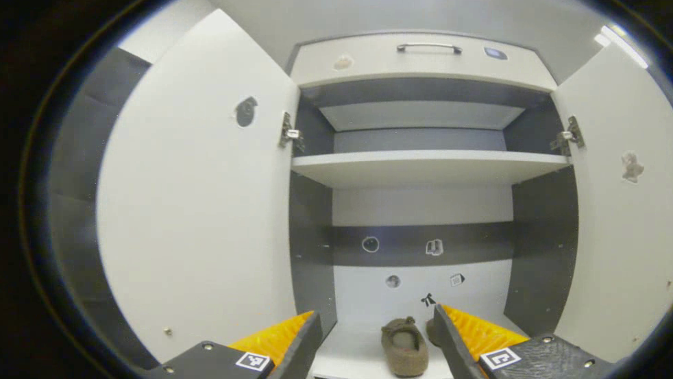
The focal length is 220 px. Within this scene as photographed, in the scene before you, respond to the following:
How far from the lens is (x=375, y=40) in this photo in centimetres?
39.0

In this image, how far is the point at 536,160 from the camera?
255 mm

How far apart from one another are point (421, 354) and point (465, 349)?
33.4 centimetres

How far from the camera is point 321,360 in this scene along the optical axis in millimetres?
310

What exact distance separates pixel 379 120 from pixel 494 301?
64.3 cm

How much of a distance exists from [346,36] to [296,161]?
0.389 metres

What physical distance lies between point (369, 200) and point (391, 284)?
0.833 ft

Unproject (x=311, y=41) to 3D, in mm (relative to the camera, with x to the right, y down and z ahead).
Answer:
(-85, -436, 444)

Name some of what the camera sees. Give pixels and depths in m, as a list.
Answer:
- shoe cabinet (421, 169): 0.363 m

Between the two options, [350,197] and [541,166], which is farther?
[350,197]

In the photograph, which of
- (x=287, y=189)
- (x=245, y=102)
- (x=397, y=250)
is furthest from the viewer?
(x=397, y=250)

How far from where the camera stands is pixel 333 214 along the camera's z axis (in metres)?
0.567

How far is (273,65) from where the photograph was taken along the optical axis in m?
0.305

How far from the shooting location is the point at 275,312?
0.893ft

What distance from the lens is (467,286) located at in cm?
43.2

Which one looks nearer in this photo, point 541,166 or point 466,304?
point 541,166

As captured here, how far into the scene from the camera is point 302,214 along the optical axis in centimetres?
41.0

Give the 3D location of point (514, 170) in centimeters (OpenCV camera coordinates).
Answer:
(33.9, -4.7, 31.9)
